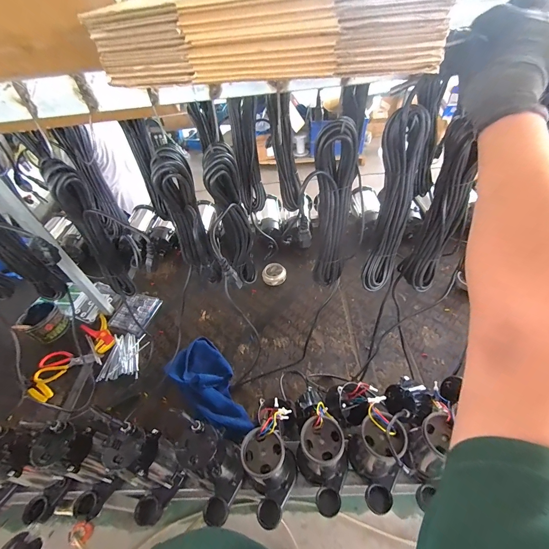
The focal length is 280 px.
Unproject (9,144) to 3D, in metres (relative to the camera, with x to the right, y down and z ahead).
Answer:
(-0.794, -0.390, 0.850)

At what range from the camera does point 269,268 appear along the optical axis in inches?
46.27

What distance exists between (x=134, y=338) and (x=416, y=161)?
1005 millimetres

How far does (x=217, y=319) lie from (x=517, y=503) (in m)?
0.97

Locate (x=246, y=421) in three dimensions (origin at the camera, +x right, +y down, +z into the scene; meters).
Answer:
(-0.079, 0.410, 0.790)

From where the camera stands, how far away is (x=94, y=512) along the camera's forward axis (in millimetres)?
662

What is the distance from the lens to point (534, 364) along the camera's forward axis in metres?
0.21

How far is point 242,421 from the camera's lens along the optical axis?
78.9cm

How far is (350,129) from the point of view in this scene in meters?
0.43

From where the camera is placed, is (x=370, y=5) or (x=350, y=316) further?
(x=350, y=316)

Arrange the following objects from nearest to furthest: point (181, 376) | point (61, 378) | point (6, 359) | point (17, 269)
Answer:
1. point (17, 269)
2. point (181, 376)
3. point (61, 378)
4. point (6, 359)

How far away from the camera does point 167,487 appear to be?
2.207 feet

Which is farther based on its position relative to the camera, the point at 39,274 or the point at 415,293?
the point at 415,293

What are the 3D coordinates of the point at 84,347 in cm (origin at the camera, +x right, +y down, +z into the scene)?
(-69.5, 26.6, 103.6)

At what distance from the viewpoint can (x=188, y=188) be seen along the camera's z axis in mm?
519

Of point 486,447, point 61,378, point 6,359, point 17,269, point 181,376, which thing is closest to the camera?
point 486,447

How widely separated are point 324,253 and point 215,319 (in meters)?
0.60

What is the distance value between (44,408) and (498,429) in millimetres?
1121

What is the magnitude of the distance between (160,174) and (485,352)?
488mm

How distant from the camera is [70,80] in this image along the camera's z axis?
0.43 m

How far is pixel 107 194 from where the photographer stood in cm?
92.8

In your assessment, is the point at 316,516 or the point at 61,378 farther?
the point at 316,516

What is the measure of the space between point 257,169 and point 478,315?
724 mm
